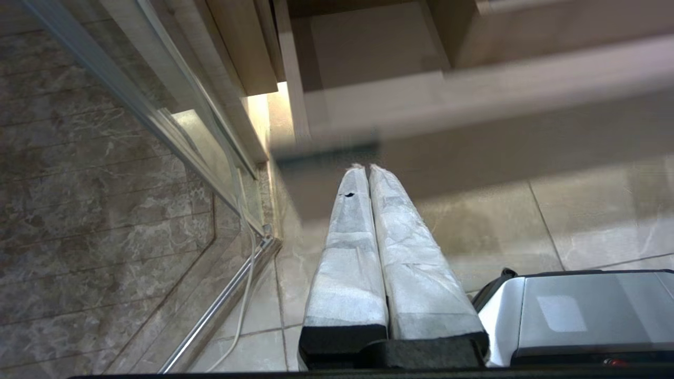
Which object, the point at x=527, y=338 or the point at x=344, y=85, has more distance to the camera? Probably the point at x=344, y=85.
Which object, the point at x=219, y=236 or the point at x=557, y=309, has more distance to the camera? Probably the point at x=219, y=236.
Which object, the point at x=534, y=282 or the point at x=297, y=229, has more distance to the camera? Probably the point at x=297, y=229.
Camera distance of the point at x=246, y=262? Close to 26.3 inches.
